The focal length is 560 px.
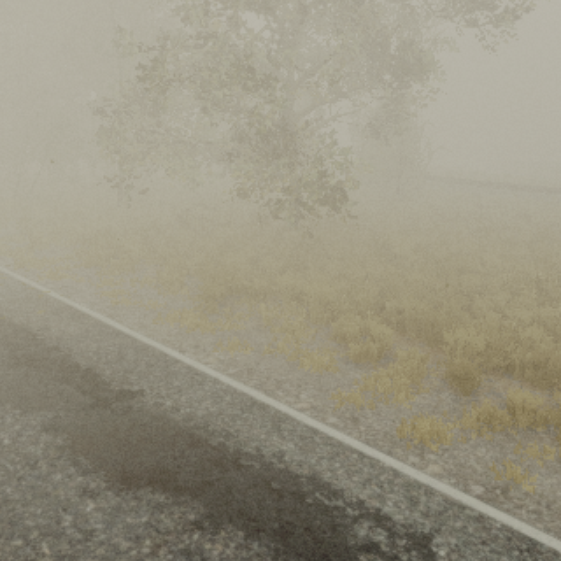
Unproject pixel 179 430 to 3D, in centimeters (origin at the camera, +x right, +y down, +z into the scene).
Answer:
(-111, 163, 698)

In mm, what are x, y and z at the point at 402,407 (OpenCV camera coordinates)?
(1702, 1663, 7957)

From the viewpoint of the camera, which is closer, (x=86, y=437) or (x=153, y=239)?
(x=86, y=437)

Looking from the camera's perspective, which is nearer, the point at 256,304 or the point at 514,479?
the point at 514,479

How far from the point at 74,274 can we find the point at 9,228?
21.5 ft

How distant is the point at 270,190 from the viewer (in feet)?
52.2

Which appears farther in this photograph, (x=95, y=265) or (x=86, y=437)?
(x=95, y=265)

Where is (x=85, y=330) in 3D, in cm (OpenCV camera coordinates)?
(-320, 72, 1003)

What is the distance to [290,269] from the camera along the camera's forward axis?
14.5m

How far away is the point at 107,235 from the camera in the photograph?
16.3 m

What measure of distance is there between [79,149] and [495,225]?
61.7 feet

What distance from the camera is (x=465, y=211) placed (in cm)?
2406

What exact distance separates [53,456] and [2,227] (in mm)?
14757

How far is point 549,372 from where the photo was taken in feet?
27.9

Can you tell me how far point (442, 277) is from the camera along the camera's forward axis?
13.1 m

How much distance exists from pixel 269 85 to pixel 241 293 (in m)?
4.79

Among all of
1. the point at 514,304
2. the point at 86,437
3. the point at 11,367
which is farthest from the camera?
the point at 514,304

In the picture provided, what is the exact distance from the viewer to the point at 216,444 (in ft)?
22.0

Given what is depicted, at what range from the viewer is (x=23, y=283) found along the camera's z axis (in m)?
12.6

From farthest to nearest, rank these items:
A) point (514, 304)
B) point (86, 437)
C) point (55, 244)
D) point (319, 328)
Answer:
point (55, 244) → point (514, 304) → point (319, 328) → point (86, 437)

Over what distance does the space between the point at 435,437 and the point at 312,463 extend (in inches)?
66.6

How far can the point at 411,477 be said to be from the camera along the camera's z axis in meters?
6.21

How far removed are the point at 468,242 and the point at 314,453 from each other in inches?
495
